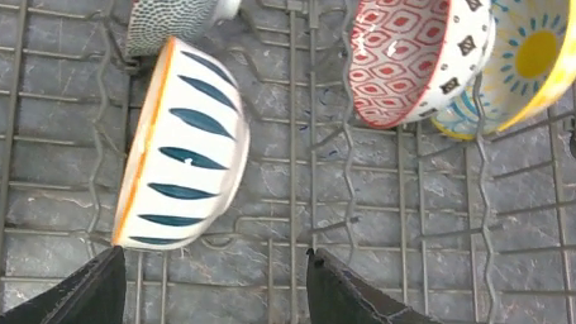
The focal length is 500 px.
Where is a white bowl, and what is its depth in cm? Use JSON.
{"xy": [189, 151], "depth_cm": 21.2}
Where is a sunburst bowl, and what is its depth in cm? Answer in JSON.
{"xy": [541, 10], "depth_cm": 32.5}
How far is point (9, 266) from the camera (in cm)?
29.7
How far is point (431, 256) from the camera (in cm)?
36.1
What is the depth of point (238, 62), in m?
0.35
